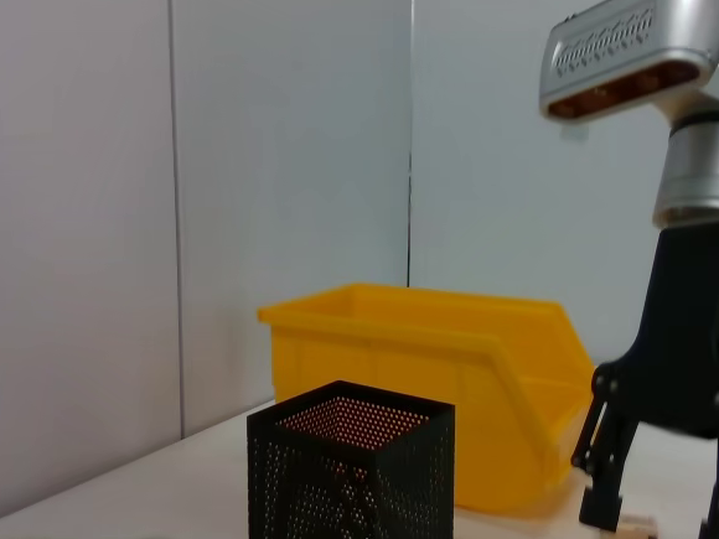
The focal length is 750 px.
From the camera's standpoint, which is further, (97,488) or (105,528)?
(97,488)

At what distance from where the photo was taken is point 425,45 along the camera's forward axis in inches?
36.59

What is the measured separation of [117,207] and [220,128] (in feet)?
0.424

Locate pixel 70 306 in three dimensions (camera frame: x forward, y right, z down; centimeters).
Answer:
(52.0, -19.8, 2.5)

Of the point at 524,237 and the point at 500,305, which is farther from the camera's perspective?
the point at 524,237

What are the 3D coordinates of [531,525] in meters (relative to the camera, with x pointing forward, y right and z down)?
(0.477, 0.108, 0.161)

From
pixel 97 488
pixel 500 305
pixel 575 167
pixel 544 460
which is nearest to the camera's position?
pixel 544 460

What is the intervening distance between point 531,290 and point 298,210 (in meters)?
0.321

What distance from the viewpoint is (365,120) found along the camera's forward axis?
84.8 centimetres

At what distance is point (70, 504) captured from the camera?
498 mm

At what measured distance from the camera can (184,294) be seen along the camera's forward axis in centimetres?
61.5

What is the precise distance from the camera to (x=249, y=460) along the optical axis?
0.346 m

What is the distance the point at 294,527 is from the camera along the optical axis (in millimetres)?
336

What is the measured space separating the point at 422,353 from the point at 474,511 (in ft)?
0.359

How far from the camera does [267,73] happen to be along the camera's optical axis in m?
0.689

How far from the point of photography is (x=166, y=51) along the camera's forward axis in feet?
1.907

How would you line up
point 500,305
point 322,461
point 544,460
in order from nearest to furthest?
point 322,461, point 544,460, point 500,305

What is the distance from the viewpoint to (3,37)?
1.525 feet

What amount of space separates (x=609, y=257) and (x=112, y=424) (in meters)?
0.566

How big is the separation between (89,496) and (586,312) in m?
0.583

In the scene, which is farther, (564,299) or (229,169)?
(564,299)

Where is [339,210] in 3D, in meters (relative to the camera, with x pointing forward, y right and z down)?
(0.813, -0.022, -0.064)

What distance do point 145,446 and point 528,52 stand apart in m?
0.600
